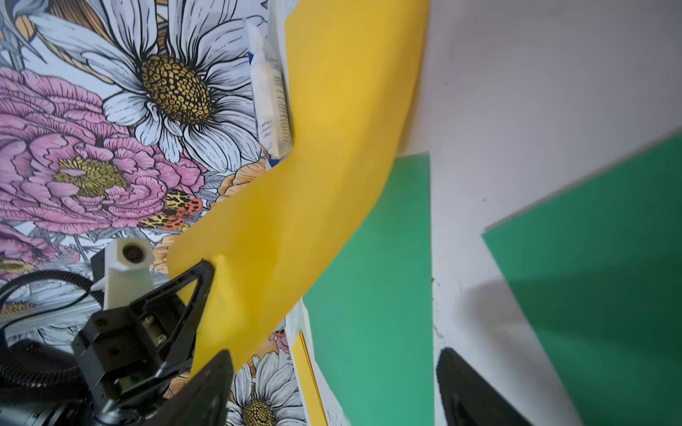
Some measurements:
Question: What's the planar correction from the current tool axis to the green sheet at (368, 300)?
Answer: right by 2.6 cm, then down by 5.5 cm

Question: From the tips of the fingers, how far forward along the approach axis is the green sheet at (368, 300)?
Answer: 8.8 cm

